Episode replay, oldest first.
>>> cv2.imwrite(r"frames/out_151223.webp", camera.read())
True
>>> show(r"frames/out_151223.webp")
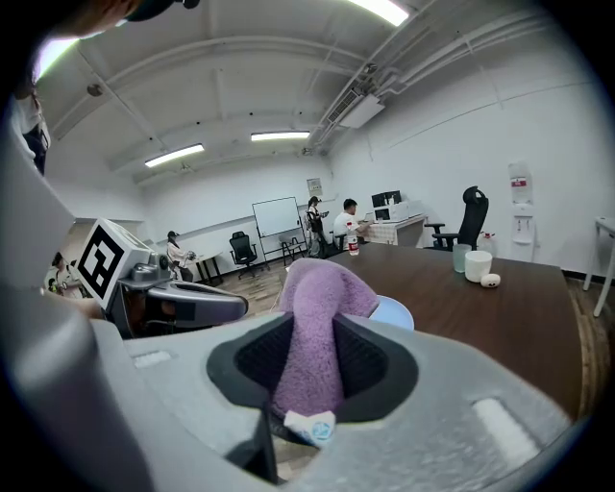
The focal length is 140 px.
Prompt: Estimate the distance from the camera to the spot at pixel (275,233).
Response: 12.8 feet

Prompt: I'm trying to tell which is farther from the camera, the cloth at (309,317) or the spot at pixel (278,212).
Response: the spot at pixel (278,212)

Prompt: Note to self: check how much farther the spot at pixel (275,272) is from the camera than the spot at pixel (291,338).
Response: 11.0 feet

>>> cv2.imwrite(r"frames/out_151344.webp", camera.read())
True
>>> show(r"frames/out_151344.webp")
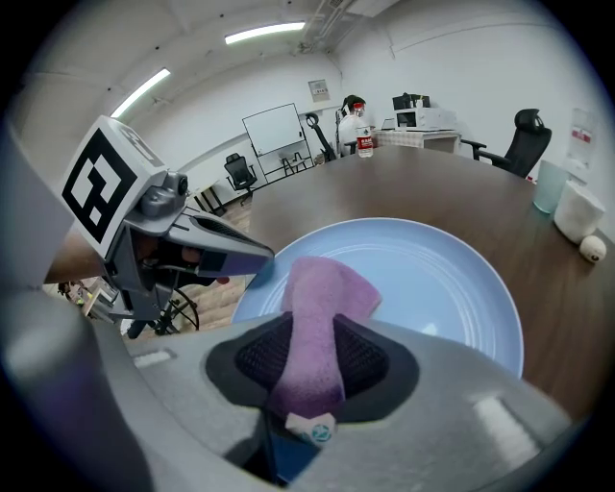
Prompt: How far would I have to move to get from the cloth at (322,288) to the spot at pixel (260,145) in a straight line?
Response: 12.2 feet

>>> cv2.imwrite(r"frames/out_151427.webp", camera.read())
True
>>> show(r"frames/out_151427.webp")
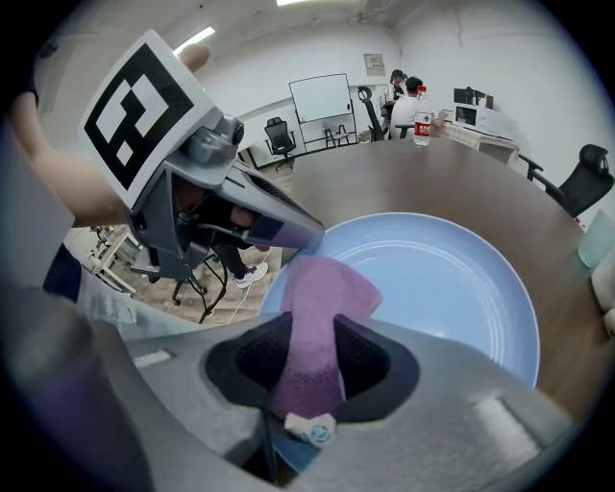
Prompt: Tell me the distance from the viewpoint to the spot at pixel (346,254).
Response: 0.5 feet

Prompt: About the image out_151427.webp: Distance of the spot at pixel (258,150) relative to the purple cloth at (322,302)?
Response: 13.6 feet

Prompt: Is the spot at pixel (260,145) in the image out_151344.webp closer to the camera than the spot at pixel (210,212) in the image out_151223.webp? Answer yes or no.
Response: yes

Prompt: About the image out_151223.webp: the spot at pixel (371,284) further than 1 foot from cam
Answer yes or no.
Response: yes

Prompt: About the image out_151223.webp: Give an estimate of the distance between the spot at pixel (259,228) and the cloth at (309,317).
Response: 12.9 feet

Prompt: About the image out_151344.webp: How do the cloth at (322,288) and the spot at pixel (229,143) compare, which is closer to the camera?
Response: the cloth at (322,288)

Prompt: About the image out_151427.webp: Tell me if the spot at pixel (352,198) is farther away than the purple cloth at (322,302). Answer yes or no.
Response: yes

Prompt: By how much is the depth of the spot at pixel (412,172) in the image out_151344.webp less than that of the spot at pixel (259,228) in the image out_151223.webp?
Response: 11.2 feet

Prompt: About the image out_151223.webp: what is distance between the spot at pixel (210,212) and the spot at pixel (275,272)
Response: 8.2 feet

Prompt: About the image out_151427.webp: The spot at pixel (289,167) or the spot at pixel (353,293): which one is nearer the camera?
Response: the spot at pixel (353,293)

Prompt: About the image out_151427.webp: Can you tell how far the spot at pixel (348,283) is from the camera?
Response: 0.4 feet

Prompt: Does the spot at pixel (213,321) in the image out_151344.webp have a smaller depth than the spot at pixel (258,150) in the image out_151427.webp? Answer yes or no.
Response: yes

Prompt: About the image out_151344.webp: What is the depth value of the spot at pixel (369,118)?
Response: 8.7 feet

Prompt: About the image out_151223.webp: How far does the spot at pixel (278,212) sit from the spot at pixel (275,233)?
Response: 1.9 feet

